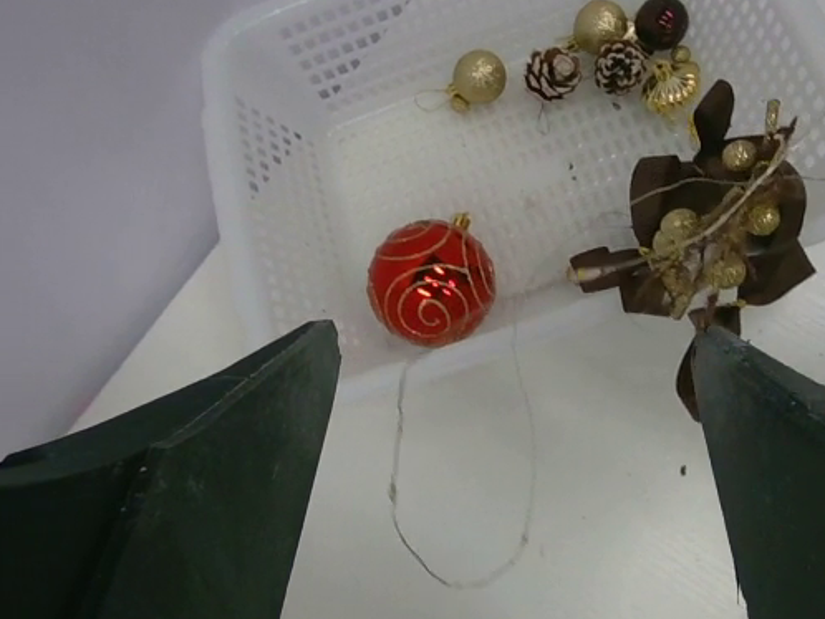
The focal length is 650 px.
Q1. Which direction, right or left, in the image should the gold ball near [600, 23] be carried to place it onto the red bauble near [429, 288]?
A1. left

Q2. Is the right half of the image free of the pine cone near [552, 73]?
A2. no

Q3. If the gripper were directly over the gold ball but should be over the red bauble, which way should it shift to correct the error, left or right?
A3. left

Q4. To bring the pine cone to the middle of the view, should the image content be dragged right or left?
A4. left

